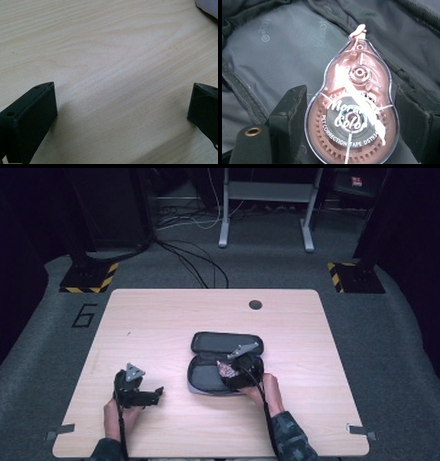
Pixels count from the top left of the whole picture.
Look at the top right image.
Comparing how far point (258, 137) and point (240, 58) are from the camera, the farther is point (240, 58).
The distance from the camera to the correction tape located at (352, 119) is 75 millimetres.
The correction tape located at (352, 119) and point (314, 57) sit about 80 millimetres from each other.
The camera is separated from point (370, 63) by 91 millimetres.
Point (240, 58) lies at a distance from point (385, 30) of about 112 millimetres.
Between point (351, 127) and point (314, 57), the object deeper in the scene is point (314, 57).
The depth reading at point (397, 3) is 116 millimetres.
